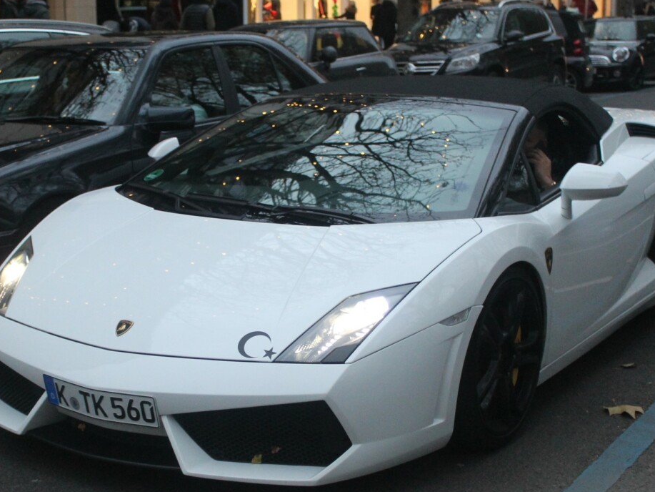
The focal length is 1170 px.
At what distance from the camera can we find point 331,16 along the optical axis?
97.2ft

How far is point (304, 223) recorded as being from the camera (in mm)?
4308

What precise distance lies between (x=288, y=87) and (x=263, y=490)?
14.4 ft

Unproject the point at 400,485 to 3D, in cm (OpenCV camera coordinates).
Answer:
(25, 82, 399)

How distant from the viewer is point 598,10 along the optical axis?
1906 inches

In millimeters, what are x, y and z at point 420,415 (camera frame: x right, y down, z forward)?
(302, 550, 3791)

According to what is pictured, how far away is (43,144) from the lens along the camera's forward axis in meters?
6.15

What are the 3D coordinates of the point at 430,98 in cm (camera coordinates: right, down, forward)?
(45, -64, 510)

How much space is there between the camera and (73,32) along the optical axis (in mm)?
9675

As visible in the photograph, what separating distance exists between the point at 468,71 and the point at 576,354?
42.5ft

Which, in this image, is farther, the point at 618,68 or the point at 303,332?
the point at 618,68

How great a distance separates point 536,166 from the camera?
496cm

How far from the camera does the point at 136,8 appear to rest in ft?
78.1

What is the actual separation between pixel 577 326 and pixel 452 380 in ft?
3.91

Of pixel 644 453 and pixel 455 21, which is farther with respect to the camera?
pixel 455 21

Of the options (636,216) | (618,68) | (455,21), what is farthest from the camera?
(618,68)

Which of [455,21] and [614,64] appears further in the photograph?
[614,64]

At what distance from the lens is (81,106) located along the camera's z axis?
6.67m

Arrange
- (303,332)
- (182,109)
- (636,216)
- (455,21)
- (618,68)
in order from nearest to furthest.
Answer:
1. (303,332)
2. (636,216)
3. (182,109)
4. (455,21)
5. (618,68)

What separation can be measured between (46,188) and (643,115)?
3228 millimetres

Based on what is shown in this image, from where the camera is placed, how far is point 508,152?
184 inches

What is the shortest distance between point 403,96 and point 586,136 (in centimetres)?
97

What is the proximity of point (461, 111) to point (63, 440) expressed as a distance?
2.16 m
